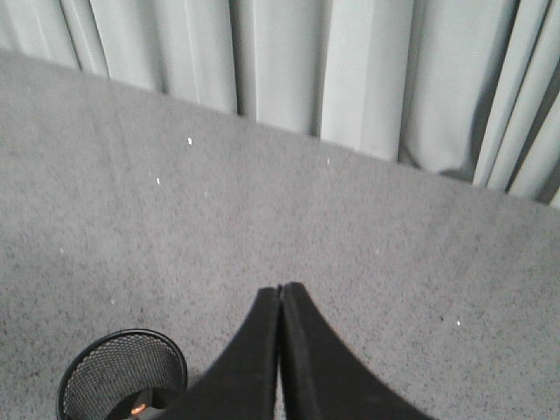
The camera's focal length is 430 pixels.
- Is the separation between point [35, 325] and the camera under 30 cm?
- No.
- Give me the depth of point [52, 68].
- 83.9 cm, roughly.
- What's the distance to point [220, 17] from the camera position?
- Looks like 65.5 cm.
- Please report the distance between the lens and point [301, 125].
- Close to 72.9 cm.
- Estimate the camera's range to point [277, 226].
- 55.9 cm.
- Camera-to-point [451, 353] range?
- 43.6 cm, roughly.
